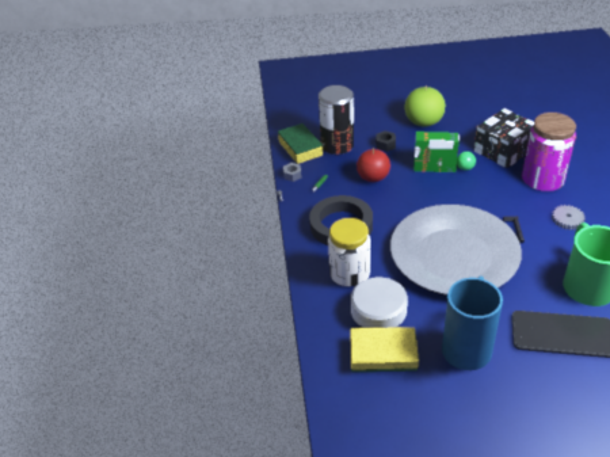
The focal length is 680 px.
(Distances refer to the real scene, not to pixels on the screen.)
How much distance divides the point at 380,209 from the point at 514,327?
337mm

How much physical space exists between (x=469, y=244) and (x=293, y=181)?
0.36 metres

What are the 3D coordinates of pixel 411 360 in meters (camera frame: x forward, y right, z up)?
(0.945, 0.148, -0.183)

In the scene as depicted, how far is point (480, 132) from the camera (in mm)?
1290

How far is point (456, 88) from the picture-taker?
1.50m

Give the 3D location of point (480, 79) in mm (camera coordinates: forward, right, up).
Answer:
(1527, 397, 338)

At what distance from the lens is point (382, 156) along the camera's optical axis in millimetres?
1247

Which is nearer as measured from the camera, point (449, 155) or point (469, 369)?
point (469, 369)

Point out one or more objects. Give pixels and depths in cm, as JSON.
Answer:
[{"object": "can", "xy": [378, 303], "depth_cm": 101.1}, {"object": "phone", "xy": [564, 334], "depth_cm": 97.8}, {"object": "mug", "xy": [593, 274], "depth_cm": 98.3}, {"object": "sponge", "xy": [384, 350], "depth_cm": 96.0}]

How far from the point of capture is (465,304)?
0.96 m

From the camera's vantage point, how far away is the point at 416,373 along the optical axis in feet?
3.14

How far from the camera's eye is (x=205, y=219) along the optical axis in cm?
265.9

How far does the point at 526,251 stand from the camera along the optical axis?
3.669ft

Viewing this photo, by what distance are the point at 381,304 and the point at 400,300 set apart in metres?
0.03

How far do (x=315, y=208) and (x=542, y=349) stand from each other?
0.45 m

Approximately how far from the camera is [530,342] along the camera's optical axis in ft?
3.19
